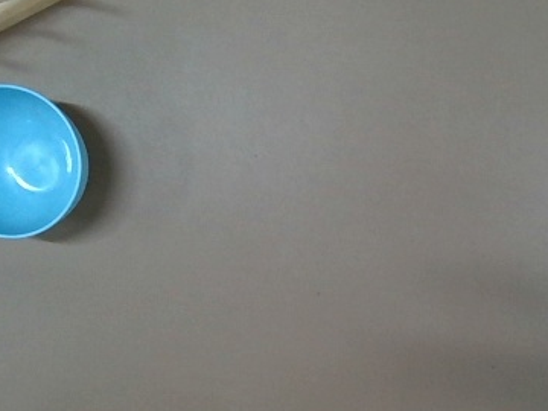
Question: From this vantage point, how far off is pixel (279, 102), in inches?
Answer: Pixel (279, 102) appears at a camera distance of 22.8 in.

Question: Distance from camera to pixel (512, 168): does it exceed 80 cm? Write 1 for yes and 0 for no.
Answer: 0

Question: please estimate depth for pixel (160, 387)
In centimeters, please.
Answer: Pixel (160, 387) is at a depth of 60.0 cm.

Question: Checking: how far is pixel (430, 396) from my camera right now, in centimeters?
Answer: From where the picture was taken, pixel (430, 396) is about 56.1 cm away.

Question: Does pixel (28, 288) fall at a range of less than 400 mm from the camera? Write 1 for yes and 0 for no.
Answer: 0

